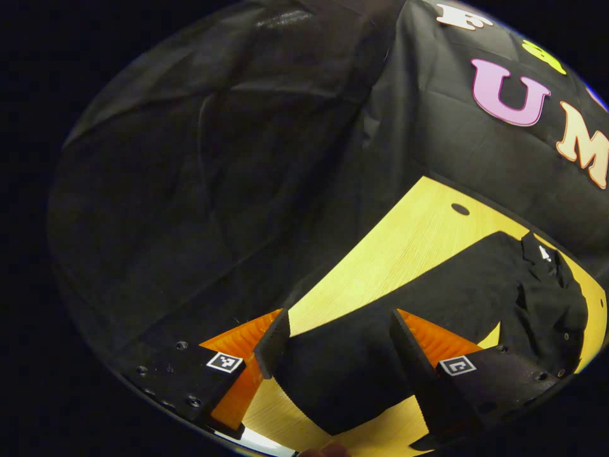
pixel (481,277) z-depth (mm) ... 202
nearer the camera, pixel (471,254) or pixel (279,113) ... pixel (471,254)
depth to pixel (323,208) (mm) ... 734
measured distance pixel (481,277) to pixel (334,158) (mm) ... 606
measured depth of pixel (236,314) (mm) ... 454
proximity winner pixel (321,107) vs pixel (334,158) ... pixel (321,107)
